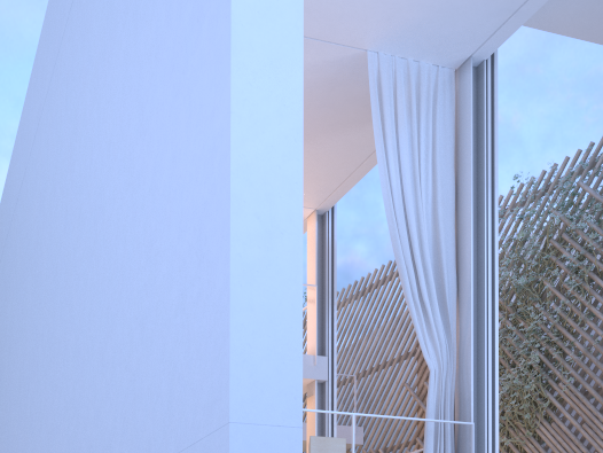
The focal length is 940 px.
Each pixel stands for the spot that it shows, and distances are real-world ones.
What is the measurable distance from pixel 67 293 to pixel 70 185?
19.6 inches

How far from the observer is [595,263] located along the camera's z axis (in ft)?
22.3

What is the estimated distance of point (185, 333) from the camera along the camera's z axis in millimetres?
2703

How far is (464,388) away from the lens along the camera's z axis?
16.0 ft

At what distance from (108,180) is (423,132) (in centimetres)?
199

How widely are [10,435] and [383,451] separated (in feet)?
11.2

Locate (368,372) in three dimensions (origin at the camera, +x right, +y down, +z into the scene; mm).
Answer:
(644, 1288, 9058)

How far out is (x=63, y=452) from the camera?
4.46 metres

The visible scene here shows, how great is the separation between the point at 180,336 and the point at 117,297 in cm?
92

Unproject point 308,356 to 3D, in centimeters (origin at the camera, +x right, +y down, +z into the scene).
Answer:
(6, 83, 662)

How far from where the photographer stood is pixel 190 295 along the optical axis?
269 centimetres

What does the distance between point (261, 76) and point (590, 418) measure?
4.64 meters

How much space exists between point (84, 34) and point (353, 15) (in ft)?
4.15

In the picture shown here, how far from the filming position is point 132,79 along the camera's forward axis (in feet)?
12.1

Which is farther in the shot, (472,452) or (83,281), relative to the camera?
(472,452)

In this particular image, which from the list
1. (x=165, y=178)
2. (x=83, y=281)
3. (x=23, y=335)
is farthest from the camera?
(x=23, y=335)

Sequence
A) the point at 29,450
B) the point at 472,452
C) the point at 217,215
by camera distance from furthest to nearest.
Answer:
the point at 29,450, the point at 472,452, the point at 217,215

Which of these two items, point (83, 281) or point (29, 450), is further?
point (29, 450)

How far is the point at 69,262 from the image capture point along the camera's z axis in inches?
185

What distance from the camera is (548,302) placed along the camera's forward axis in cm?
711

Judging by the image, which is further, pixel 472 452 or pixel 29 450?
pixel 29 450

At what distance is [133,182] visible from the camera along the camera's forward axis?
11.5 ft

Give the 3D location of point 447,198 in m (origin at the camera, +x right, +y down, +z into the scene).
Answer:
(0.74, -0.11, 5.28)
